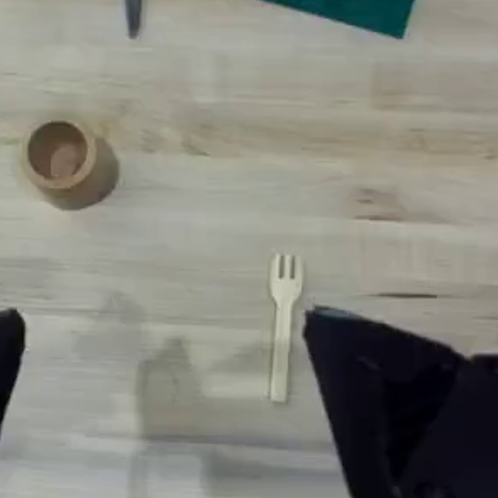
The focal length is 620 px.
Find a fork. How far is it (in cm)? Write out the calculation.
Location: (285, 271)
Endpoints: (286, 254), (286, 402)
Span in the image = 402 - 254 = 148 px
Real span ≈ 11.3 cm
Distance from the camera = focal length * real span / span in the image = 620 * 11.3 / 148 = 47.3 cm
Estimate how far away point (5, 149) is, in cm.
50.7
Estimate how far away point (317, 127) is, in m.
0.498
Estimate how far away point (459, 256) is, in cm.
47.8
